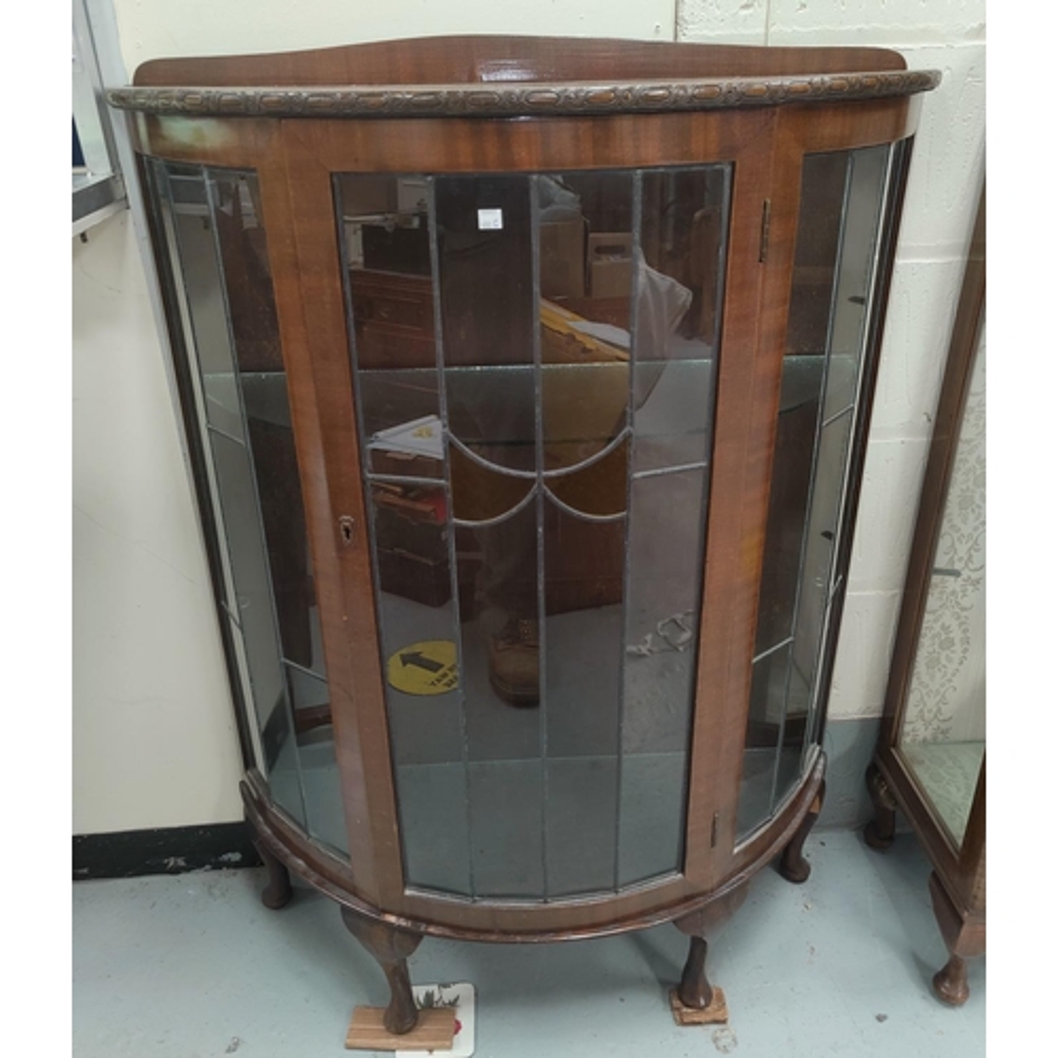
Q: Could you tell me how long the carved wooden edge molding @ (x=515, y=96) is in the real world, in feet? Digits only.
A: 2.9
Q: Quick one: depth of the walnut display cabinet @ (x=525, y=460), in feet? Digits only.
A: 5.7
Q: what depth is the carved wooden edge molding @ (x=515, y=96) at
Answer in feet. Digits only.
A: 5.0
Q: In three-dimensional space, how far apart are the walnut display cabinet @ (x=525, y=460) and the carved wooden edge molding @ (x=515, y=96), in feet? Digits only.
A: 1.4
